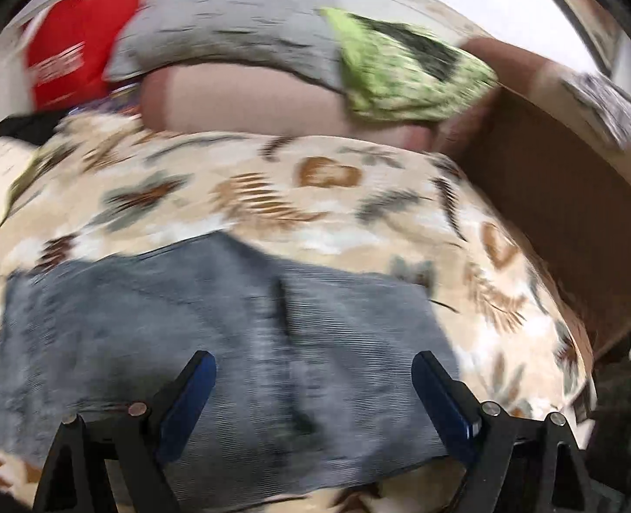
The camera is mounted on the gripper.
In this photo, of the point at 285,185 and the point at 464,197, the more distant one is the point at 464,197.
The point at 182,153 appears at a camera distance of 42.2 centimeters.
The distance from the point at 331,289 to the point at 262,366 is 9.9 centimeters.
The point at 508,179 sits 59.1 centimeters from the camera.
The point at 331,289 lies at roughly 25.6 centimeters from the camera.
The z-distance from the camera to the point at 331,103 is 57.9 centimeters.
In this image, the depth of the point at 262,366 is roughly 19.9 centimeters.
The segment joining the point at 285,185 and the point at 464,197 has a length of 43.4 centimeters.
